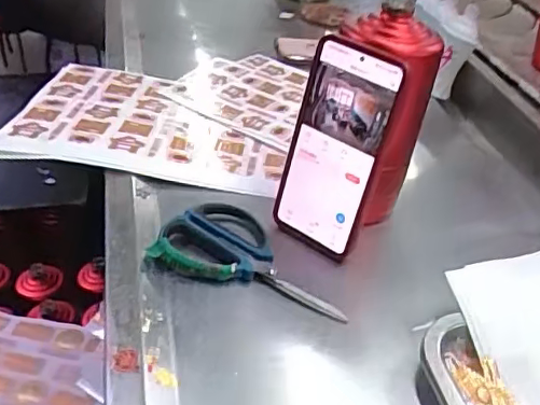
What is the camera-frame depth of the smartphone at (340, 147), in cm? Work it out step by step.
Edge pixels: (367, 48), (306, 243)
Real size across the line of sight ≈ 16.5 cm
Size in the image = √((367 − 306)² + (243 − 48)²) = 204 px
Focal length ≈ 610 px
Distance from the camera = focal length × real size ÷ size in the image = 610 × 16.5 ÷ 204 = 49.3 cm
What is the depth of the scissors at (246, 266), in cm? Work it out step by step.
Edge pixels: (144, 256), (346, 316)
Real size across the line of sight ≈ 17.1 cm
Size in the image = √((346 − 144)² + (316 − 256)²) = 211 px
Distance from the camera = focal length × real size ÷ size in the image = 610 × 17.1 ÷ 211 = 49.4 cm
